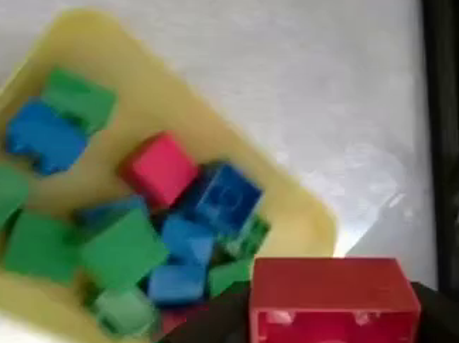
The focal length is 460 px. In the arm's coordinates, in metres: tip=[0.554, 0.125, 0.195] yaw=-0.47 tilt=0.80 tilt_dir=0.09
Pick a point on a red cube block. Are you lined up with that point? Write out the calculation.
Red cube block: pixel (331, 342)
Where the gripper would land if lowered vertically: (93, 271)
Offset right in the picture ≈ -0.012 m (measured parallel to the ground, though from here the point appears right of the landing spot)
Offset up in the picture ≈ -0.004 m
Picture right, in the arm's axes = (cos(yaw), sin(yaw)) = (cos(-0.47), sin(-0.47)) = (0.892, -0.453)
Picture up, in the arm's axes = (-sin(yaw), cos(yaw)) = (0.453, 0.892)
Move = offset right × picture right + offset up × picture up = -0.012 × (0.892, -0.453) + (-0.004) × (0.453, 0.892) = (-0.013, 0.002) m
New position = tip + move = (0.554, 0.125) + (-0.013, 0.002) = (0.541, 0.127) m
Length of the move = √((-0.013)² + 0.002²) = 0.013 m
Lined up (within 0.02 m)? 0.013 < 0.02, so yes
